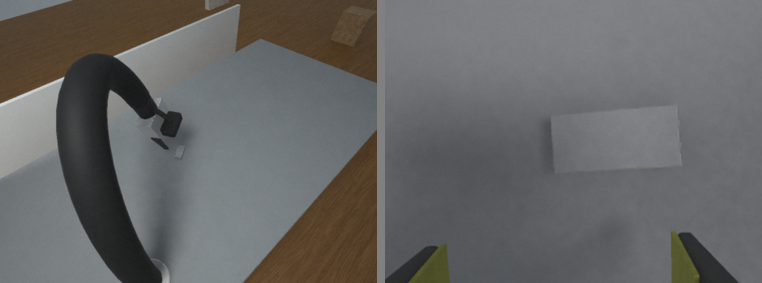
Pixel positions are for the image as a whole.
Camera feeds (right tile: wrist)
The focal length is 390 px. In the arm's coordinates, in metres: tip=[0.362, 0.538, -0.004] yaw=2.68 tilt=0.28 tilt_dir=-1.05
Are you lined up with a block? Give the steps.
Block: pixel (616, 139)
Going straight down, the gripper lands at: (602, 217)
Gap right in the picture ≈ 0.011 m
Gap up in the picture ≈ 0.034 m
Picture right, in the arm's axes = (cos(yaw), sin(yaw)) = (cos(2.68), sin(2.68)) = (-0.895, 0.445)
Picture up, in the arm's axes = (-sin(yaw), cos(yaw)) = (-0.445, -0.895)
Move = gap right × picture right + gap up × picture up = 0.011 × (-0.895, 0.445) + 0.034 × (-0.445, -0.895) = (-0.025, -0.026) m
Goal = tip + move = (0.362, 0.538) + (-0.025, -0.026) = (0.337, 0.512) m
Length of the move = √((-0.025)² + (-0.026)²) = 0.036 m
Lined up (within 0.02 m)? 0.036 ≥ 0.02, so no
